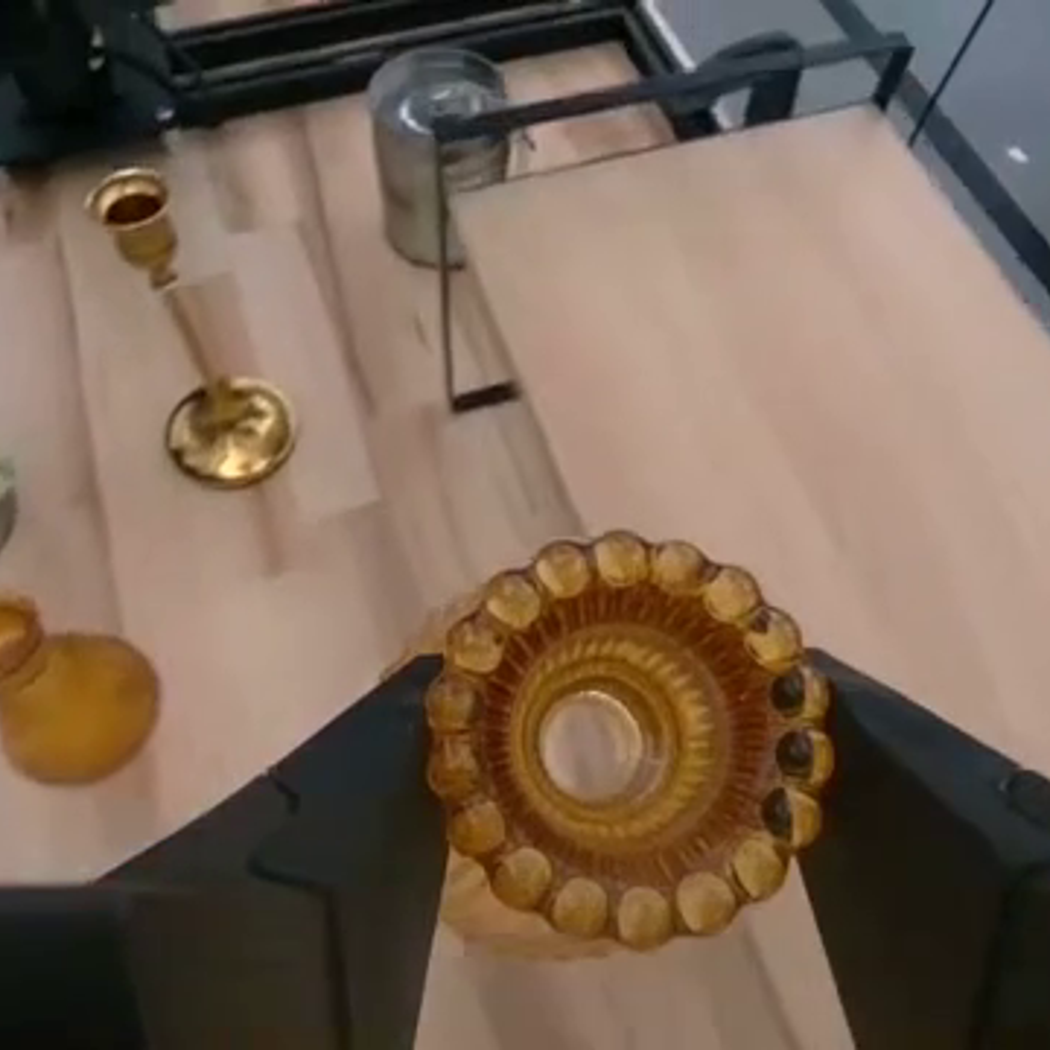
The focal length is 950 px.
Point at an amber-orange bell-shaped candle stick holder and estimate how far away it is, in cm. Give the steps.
Location: (628, 701)
Edge pixels: (615, 534), (644, 950)
Apparent size = sqrt((644 - 615)**2 + (950 - 534)**2) = 417 px
Actual size ~ 3.9 cm
Depth = focal length * actual size / apparent size = 950 * 3.9 / 417 = 8.9 cm
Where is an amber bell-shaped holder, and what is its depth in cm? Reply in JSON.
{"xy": [71, 683], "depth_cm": 38.9}
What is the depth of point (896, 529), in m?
0.316
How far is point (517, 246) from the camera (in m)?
0.370
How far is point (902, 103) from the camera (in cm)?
192.5
